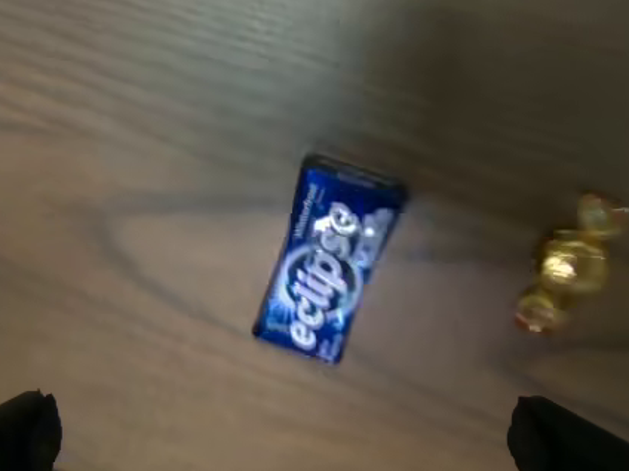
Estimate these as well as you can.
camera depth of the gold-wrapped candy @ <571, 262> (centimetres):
17.8
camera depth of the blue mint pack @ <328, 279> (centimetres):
19.7
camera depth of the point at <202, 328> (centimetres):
22.5
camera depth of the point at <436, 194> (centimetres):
19.0
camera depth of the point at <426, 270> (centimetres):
20.1
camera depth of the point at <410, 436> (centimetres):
23.0
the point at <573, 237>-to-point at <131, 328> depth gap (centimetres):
4.7
